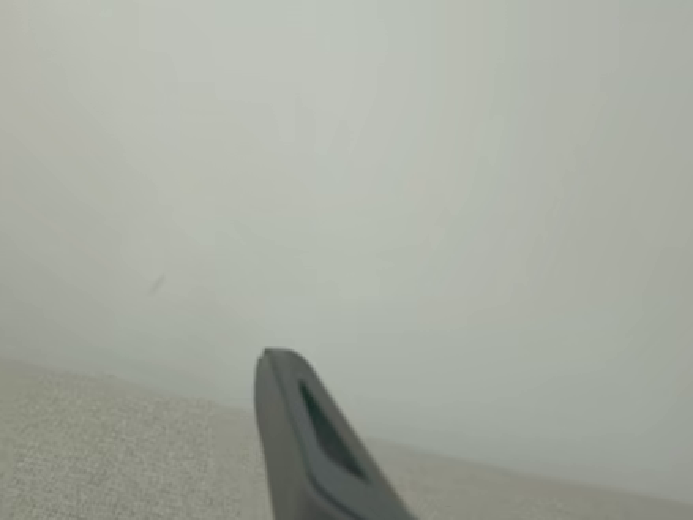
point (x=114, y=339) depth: 55 cm
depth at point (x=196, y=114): 50 cm
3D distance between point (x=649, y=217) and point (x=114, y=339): 35 cm
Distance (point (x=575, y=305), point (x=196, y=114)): 27 cm
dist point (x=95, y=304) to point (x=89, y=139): 12 cm
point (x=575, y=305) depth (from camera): 55 cm
